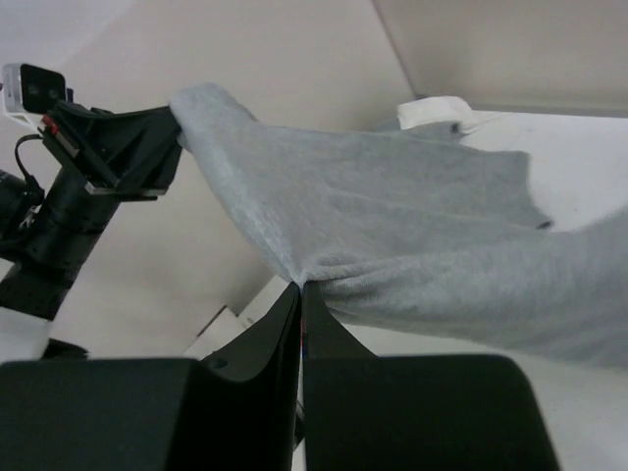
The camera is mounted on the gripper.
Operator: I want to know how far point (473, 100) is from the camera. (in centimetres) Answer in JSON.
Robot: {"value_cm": 88.9}
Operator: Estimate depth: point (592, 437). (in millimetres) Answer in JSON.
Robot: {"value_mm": 404}
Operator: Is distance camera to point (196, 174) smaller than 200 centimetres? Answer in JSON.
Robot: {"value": true}
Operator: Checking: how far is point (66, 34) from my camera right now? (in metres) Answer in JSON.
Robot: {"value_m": 0.591}
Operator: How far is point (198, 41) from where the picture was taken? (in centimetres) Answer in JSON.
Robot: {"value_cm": 69.4}
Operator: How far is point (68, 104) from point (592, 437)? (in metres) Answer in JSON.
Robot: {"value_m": 0.605}
